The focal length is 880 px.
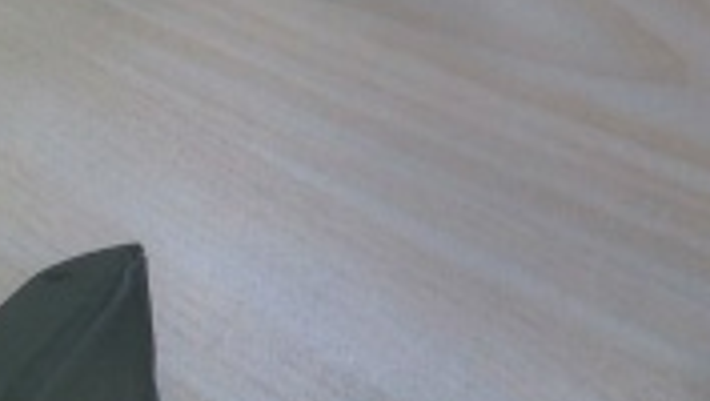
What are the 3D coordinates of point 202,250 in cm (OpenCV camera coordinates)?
(-2.3, 0.8, 13.6)

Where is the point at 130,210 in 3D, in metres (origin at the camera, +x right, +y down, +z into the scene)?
(-0.036, 0.002, 0.142)

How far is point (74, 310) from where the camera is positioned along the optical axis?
0.083m

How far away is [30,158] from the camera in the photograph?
0.151 m

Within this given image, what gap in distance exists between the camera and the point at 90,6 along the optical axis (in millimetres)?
170

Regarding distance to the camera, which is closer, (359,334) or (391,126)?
(359,334)

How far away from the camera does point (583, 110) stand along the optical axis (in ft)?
0.468

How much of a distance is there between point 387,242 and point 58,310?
6.0cm

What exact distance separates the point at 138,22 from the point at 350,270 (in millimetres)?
69

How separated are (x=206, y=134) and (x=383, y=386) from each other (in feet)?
0.181

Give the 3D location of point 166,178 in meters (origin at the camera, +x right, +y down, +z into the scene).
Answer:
(-0.031, -0.003, 0.145)

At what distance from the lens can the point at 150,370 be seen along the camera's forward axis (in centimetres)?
11.0

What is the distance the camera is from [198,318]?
0.425ft

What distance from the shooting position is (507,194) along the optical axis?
0.136 meters

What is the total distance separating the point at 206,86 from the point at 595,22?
0.227ft

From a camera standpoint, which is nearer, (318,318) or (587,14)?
(318,318)

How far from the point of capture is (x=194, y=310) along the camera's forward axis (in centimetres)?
13.1

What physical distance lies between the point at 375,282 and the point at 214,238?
27mm

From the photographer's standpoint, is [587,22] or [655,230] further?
[587,22]

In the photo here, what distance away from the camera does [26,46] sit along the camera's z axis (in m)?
0.166
